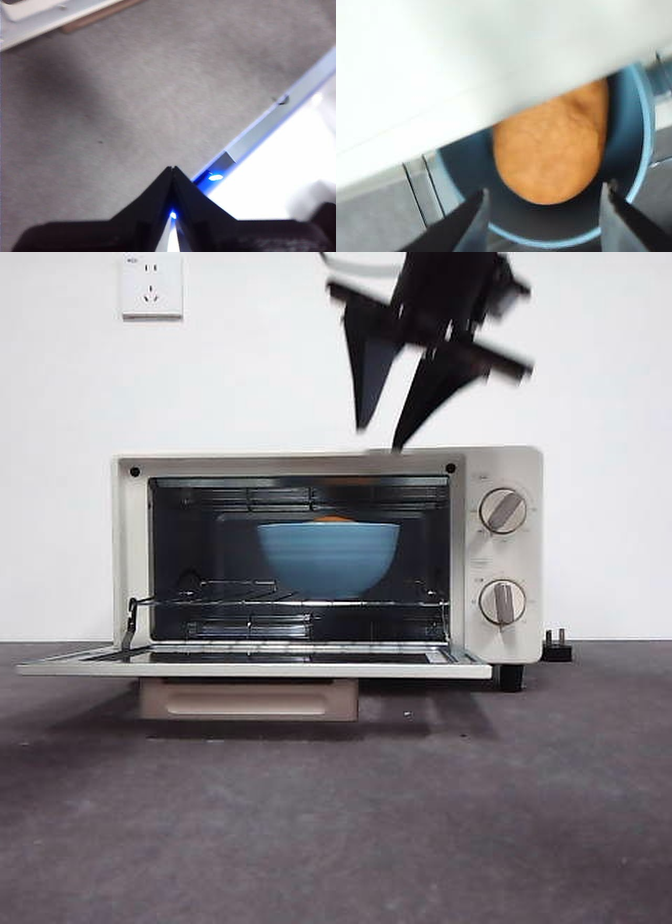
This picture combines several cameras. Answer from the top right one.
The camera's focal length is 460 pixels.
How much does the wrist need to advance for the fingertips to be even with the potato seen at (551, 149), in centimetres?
8.4 cm
